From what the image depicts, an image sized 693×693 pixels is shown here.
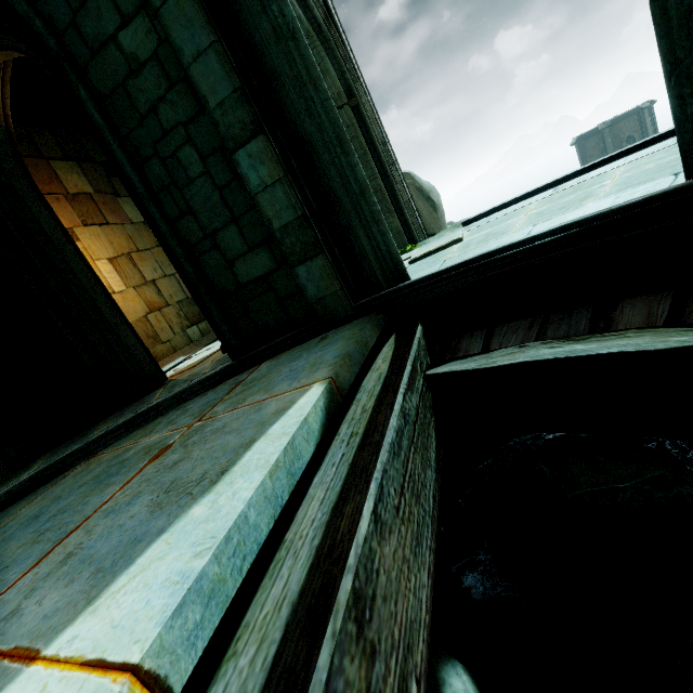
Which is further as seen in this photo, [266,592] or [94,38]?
[94,38]

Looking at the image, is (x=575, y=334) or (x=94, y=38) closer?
(x=575, y=334)

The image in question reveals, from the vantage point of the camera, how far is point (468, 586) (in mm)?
3621

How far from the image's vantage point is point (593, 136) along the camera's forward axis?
120 ft

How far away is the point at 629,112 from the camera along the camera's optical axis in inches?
1348

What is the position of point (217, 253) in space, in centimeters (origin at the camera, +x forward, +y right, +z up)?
(386, -144, 103)

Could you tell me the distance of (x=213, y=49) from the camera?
9.84 ft

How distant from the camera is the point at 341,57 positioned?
21.7ft

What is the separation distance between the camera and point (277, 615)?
3.49 ft

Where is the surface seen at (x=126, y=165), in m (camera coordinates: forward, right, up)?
(3.65, -2.32, 1.91)

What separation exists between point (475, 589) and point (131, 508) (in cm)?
335

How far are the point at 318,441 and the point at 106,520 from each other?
1.23 meters

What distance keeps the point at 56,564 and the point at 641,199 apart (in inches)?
153

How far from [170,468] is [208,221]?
2653mm

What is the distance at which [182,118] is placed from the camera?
338 centimetres

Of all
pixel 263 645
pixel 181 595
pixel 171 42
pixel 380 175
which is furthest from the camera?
pixel 380 175

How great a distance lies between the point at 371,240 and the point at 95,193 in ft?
26.3

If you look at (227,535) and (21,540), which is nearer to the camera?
(227,535)

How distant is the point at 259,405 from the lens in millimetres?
2500

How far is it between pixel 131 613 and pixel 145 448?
2031mm

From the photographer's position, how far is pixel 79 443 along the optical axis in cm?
439

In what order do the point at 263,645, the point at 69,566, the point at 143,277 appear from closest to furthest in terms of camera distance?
the point at 263,645
the point at 69,566
the point at 143,277

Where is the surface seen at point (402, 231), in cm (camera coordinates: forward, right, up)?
(742, 119, 247)
